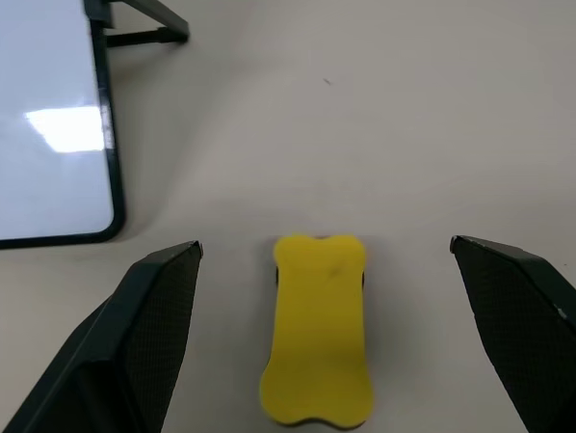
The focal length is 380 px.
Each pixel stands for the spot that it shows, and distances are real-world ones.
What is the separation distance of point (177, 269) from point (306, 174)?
93 mm

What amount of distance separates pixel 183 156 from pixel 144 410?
11.6 centimetres

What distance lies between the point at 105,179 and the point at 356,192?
10.1cm

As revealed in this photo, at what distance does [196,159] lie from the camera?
6.41 inches

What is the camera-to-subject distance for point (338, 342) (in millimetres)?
126

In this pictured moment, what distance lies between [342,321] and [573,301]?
73mm

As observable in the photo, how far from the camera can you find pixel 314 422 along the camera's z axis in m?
0.121

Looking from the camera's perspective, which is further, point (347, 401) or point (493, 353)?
point (347, 401)

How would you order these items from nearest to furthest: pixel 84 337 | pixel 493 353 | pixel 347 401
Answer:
pixel 84 337, pixel 493 353, pixel 347 401

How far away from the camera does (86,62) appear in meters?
0.140

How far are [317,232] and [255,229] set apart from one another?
2.5cm

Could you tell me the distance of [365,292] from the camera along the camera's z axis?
5.76 inches

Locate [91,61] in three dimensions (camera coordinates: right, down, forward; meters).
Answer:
(-0.073, -0.058, 0.140)

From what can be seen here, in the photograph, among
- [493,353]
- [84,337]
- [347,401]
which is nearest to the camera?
[84,337]

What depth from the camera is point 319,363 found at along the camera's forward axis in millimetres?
124

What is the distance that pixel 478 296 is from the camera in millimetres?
91

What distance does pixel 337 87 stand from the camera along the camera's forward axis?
0.177m

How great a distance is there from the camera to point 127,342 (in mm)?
61

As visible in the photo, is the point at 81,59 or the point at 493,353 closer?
the point at 493,353

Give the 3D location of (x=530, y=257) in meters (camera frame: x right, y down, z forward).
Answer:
(0.049, 0.008, 0.076)

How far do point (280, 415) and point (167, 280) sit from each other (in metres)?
0.068

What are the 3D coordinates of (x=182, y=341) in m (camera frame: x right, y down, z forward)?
(-0.024, 0.029, 0.086)

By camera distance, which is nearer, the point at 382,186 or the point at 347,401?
the point at 347,401
